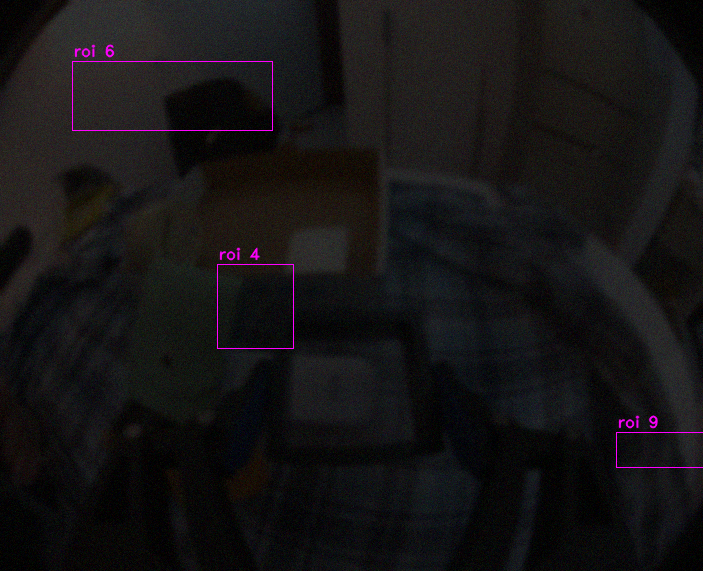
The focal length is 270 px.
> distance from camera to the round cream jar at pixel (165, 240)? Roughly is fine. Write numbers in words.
Eighteen centimetres
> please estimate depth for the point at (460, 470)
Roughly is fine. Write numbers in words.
Twelve centimetres
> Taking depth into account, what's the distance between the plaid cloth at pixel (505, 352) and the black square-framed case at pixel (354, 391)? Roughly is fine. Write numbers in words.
Eleven centimetres
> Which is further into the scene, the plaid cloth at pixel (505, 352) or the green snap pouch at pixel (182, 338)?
The plaid cloth
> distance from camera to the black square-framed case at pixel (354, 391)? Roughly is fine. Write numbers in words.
Fourteen centimetres
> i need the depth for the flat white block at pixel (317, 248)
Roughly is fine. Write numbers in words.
Twenty centimetres
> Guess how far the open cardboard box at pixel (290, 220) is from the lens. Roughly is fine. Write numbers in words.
Twenty-six centimetres
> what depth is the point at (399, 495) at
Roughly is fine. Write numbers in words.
Eleven centimetres
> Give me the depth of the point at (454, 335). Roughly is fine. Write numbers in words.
Seventeen centimetres
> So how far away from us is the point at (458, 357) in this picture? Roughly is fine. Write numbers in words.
Sixteen centimetres
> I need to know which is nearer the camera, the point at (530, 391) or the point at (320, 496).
The point at (320, 496)
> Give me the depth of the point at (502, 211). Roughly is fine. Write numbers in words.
Twenty-four centimetres
